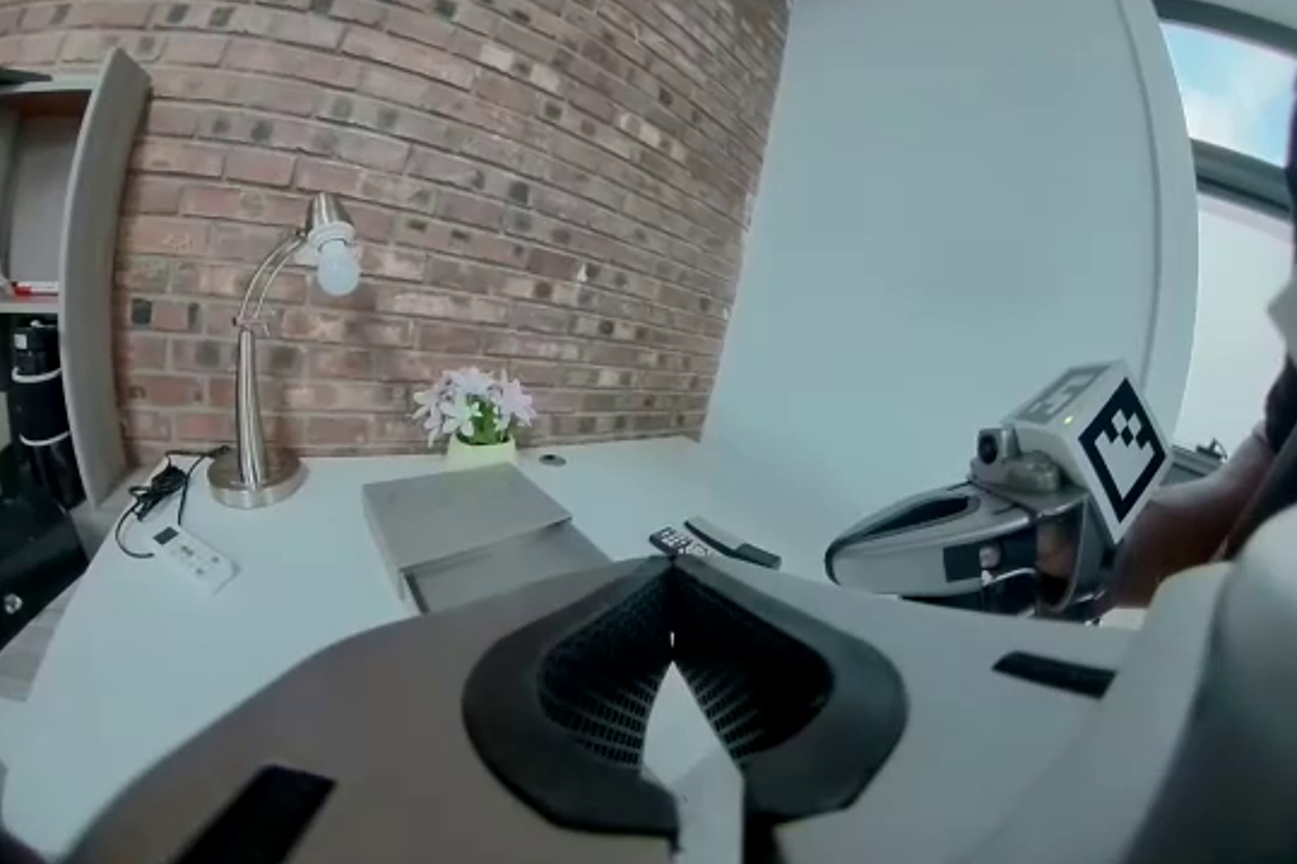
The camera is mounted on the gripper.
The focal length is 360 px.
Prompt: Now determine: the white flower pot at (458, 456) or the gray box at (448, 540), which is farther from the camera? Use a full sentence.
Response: Between the white flower pot at (458, 456) and the gray box at (448, 540), the one lying at greater depth is the white flower pot.

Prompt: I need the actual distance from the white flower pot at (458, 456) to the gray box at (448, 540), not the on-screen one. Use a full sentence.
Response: A string stretched from the white flower pot at (458, 456) to the gray box at (448, 540) would measure 8.6 inches.

